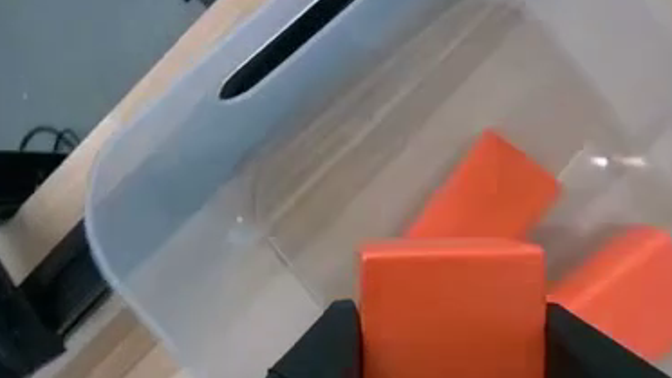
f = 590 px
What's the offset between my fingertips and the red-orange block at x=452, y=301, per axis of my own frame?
Shift 4 millimeters to the left, 14 millimeters up and 12 millimeters back.
